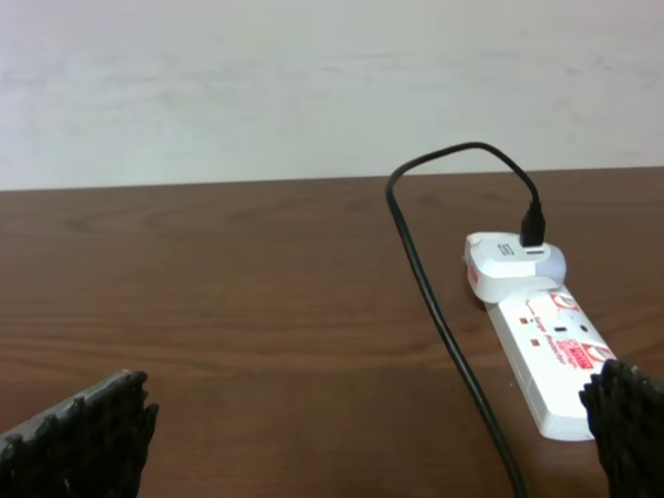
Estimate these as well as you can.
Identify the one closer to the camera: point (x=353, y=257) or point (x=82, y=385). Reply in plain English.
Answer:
In the comparison between point (x=353, y=257) and point (x=82, y=385), the closer to the camera is point (x=82, y=385).
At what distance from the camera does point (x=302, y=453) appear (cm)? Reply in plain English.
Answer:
The photo places point (x=302, y=453) at a depth of 27.1 cm.
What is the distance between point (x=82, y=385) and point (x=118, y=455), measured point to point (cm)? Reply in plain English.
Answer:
A string stretched from point (x=82, y=385) to point (x=118, y=455) would measure 28.1 cm.
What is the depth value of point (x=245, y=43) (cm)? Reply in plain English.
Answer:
Point (x=245, y=43) sits 53.6 cm from the camera.
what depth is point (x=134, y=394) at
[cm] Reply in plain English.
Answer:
The photo places point (x=134, y=394) at a depth of 9.6 cm.
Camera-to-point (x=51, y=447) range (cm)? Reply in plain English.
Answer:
Relative to the camera, point (x=51, y=447) sits at a depth of 7.4 cm.
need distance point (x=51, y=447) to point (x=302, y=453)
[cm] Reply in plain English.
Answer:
The distance of point (x=51, y=447) from point (x=302, y=453) is about 21.9 cm.
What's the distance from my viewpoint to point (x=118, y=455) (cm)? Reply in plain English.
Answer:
The camera depth at point (x=118, y=455) is 9.1 cm.
